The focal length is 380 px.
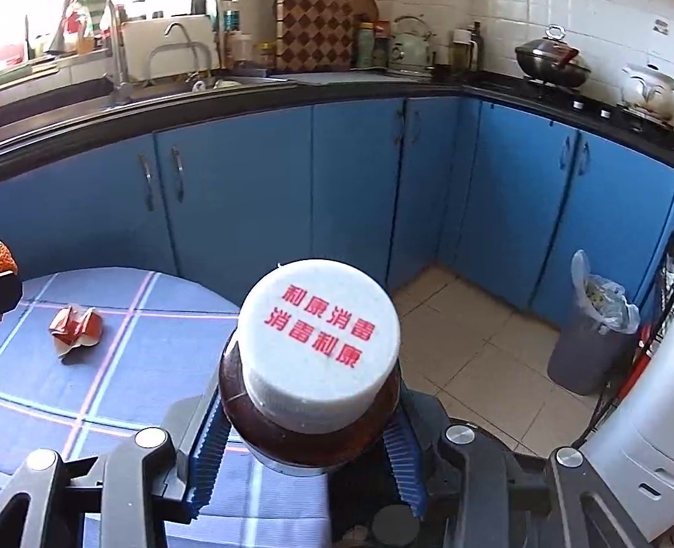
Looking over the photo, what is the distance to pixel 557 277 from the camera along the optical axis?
3.961ft

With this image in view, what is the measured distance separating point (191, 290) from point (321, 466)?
0.396 m

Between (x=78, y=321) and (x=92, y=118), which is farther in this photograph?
(x=92, y=118)

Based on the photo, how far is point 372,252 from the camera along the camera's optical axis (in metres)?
1.226

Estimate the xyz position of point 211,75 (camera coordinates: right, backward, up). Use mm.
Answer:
(-378, -1013, 615)

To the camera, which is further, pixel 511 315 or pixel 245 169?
pixel 511 315

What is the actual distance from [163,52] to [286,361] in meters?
1.140

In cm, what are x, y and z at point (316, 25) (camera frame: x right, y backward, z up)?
(-5.2, -110.0, 85.2)

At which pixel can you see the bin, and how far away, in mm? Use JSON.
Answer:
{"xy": [585, 349], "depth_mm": 964}

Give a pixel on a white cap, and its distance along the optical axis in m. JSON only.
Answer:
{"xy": [320, 330], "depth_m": 0.066}

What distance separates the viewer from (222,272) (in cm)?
83.2

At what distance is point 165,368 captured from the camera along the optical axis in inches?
13.17

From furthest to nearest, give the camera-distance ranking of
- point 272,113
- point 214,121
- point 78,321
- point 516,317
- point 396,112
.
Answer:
point 516,317
point 396,112
point 272,113
point 214,121
point 78,321

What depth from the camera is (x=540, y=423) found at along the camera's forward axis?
3.155 ft

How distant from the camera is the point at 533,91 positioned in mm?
1244

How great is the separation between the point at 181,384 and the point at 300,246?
2.241 ft

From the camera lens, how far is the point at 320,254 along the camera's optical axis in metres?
1.053

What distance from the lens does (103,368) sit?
32.3 centimetres

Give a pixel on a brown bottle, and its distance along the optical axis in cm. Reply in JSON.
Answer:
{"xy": [314, 429], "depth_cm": 7.3}

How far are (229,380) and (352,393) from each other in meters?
0.038
